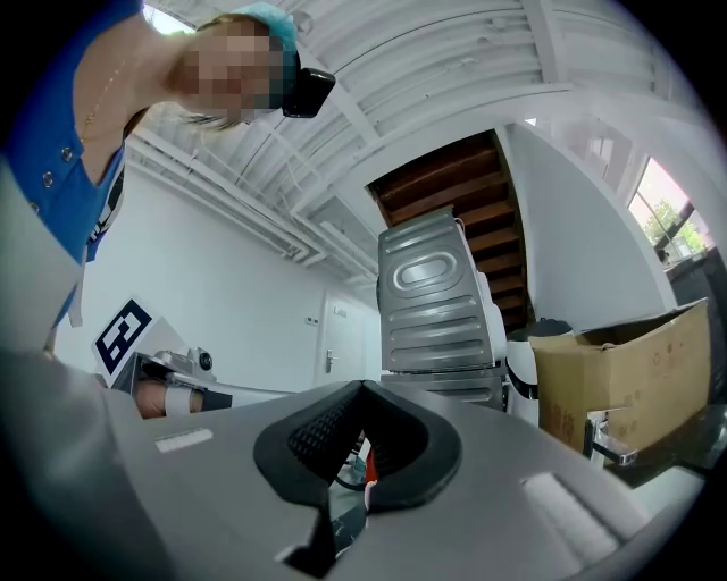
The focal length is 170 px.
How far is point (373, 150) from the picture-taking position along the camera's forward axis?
1152 mm

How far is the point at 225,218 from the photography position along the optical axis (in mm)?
1665

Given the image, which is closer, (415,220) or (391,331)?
(391,331)

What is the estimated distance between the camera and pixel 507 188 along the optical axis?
1.168 metres

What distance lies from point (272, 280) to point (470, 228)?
7.746ft

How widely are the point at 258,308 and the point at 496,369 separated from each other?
85.32 inches

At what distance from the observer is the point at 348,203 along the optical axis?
1.630 meters

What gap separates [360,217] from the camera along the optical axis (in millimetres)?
1792

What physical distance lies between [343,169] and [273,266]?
57.91 inches

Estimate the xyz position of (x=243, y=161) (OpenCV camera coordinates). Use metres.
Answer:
(-1.247, -1.417, 1.333)

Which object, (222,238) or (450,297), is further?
(222,238)

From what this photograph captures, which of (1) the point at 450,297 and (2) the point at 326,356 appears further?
(2) the point at 326,356

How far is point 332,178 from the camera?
1334mm

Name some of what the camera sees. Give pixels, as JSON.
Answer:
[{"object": "cardboard box", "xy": [619, 376]}]

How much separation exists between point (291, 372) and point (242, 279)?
1271mm

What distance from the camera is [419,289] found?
0.800 m

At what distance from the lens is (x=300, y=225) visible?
2.034 meters

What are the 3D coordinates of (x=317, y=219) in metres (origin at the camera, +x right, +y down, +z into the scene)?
(-0.577, -0.990, 2.093)
